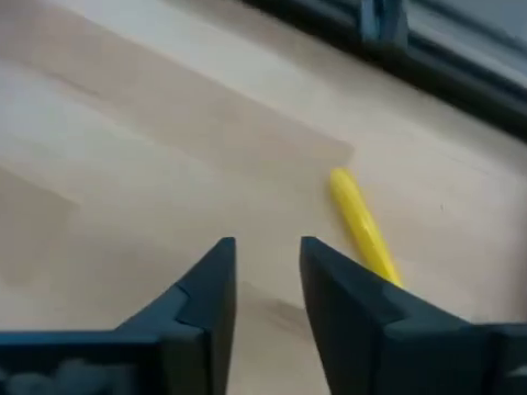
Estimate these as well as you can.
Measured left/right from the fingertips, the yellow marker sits 2 in right.
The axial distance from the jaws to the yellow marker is 3 in.
